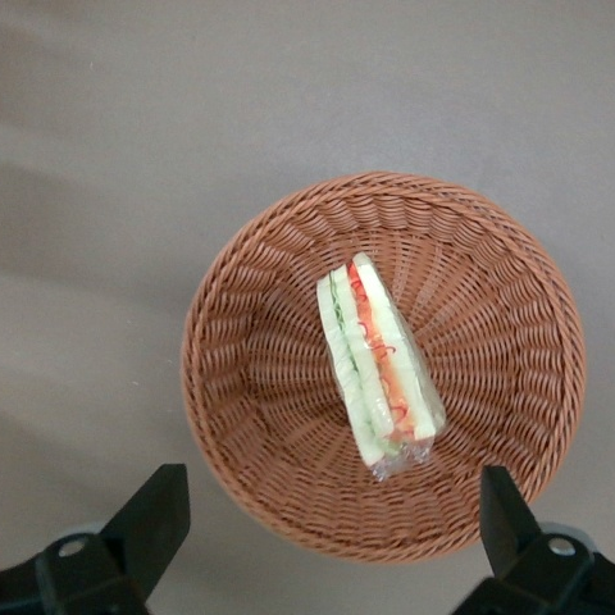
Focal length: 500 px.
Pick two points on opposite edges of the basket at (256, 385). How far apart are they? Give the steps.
Physical size: about 29.2 cm
Opposite edges: (220, 482), (545, 251)
Size in pixels = sqrt((545 - 220)^2 + (482 - 251)^2) = 399 px
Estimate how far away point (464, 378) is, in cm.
39.9
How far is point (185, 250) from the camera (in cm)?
40.3
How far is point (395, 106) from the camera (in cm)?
38.2
